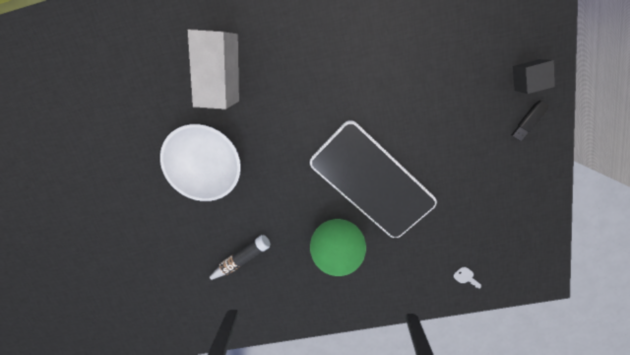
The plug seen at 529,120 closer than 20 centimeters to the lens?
no
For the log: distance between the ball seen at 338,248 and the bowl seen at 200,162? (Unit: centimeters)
19 centimeters
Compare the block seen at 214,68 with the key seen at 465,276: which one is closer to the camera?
the block
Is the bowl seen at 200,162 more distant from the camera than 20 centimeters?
yes
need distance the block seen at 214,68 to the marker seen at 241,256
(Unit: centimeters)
23 centimeters
